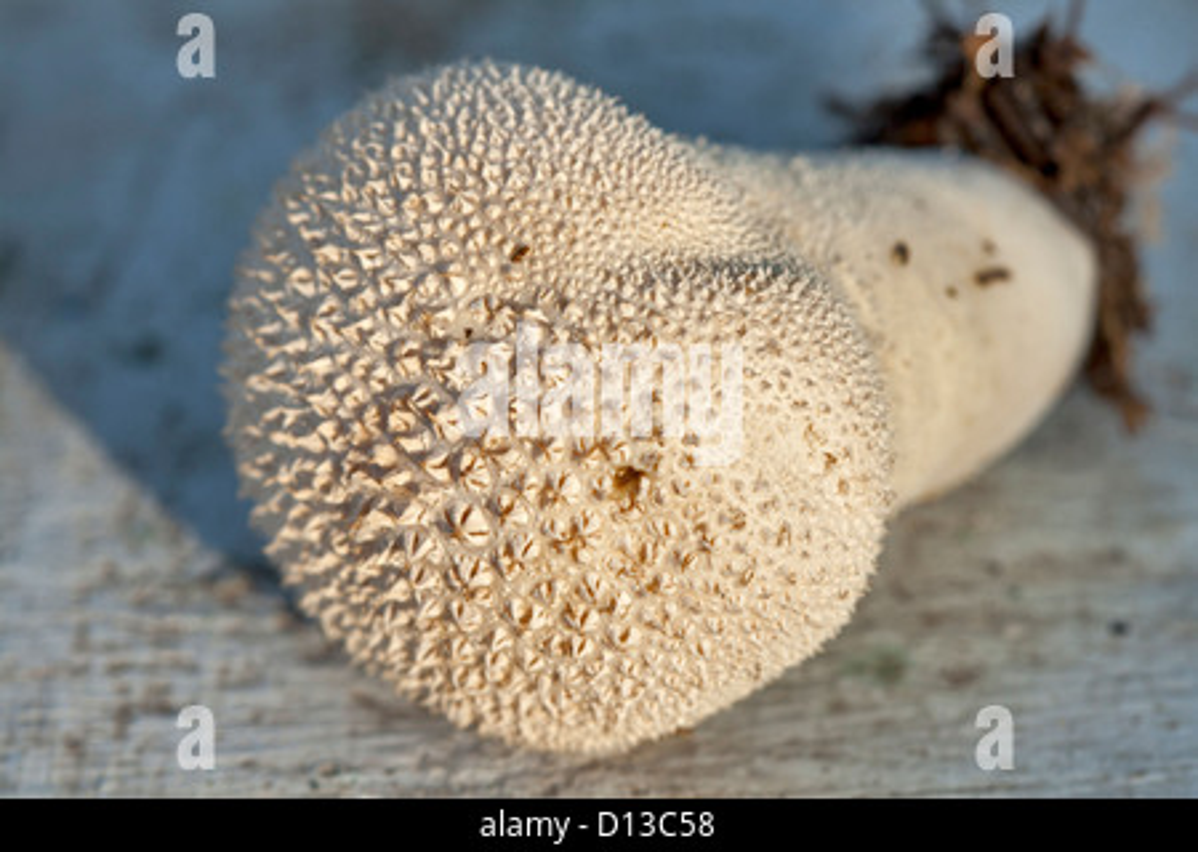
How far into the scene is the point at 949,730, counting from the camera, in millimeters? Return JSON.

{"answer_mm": 120}

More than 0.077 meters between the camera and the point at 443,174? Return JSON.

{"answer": true}

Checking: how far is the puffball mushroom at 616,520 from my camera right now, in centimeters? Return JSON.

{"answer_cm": 10}

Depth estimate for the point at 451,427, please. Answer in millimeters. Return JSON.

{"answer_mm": 97}

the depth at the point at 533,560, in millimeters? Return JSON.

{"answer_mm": 98}

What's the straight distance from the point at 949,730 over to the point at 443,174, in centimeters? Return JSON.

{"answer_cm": 5}

